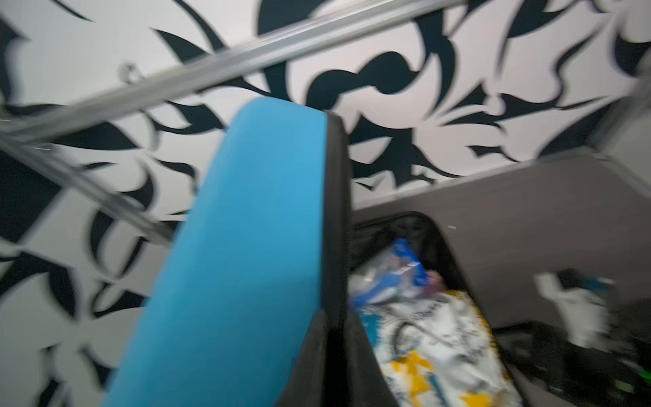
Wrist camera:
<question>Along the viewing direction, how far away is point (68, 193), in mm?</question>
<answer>about 479 millimeters</answer>
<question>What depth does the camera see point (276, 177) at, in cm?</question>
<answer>about 13.0 centimeters</answer>
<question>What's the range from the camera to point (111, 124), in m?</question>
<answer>about 0.423 meters</answer>
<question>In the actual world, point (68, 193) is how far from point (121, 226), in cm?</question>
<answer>about 12.0 centimeters</answer>
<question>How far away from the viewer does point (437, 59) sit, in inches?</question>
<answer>about 16.7 inches</answer>
